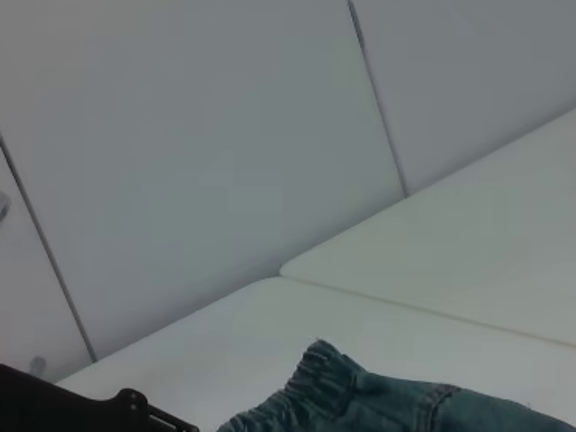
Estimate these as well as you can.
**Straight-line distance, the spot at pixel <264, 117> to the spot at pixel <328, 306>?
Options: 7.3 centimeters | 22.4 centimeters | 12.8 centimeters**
22.4 centimeters

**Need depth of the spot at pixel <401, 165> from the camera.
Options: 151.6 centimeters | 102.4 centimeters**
102.4 centimeters

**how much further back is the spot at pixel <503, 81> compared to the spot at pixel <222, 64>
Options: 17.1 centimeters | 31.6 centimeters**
17.1 centimeters

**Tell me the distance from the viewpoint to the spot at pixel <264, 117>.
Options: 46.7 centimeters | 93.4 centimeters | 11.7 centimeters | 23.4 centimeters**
93.4 centimeters

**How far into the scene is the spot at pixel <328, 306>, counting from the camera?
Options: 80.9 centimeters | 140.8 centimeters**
80.9 centimeters

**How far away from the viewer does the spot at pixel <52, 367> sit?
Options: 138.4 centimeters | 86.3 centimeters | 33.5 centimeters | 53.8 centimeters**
86.3 centimeters

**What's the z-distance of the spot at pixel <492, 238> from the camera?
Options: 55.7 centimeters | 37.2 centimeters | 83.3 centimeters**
83.3 centimeters

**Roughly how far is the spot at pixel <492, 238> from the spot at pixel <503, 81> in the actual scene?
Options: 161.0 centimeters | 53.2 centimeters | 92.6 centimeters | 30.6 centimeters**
30.6 centimeters

